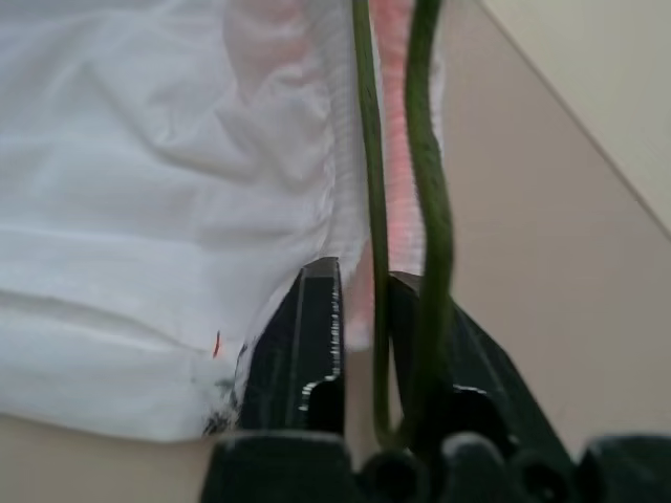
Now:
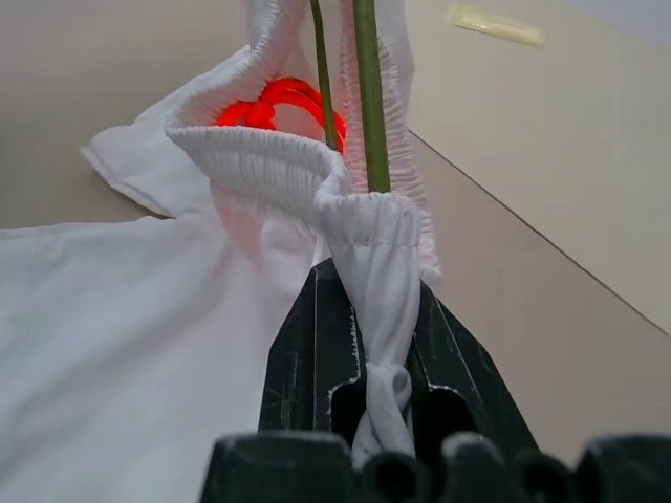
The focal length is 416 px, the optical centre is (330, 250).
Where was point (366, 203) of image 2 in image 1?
moved
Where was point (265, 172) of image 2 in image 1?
moved
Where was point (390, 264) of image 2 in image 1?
moved
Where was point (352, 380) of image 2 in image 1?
on the gripper
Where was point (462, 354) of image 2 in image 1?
on the gripper
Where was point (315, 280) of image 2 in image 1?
on the gripper
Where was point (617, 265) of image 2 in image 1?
out of view
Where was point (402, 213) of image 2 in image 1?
moved
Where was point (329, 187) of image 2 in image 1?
moved
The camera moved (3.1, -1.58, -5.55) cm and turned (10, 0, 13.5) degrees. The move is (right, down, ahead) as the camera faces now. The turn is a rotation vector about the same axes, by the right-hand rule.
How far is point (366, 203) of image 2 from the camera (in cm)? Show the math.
In image 1: it moved, so can't triangulate
Estimated depth ≈ 6.5 cm
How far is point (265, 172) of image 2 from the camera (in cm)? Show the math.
In image 1: it moved, so can't triangulate
Estimated depth ≈ 10.9 cm
